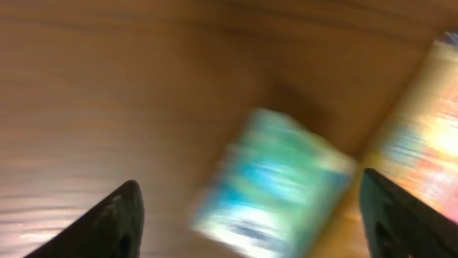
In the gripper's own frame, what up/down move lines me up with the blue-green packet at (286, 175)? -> 3.8 cm down
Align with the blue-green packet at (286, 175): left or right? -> right
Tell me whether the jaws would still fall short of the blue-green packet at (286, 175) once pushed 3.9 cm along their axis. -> yes
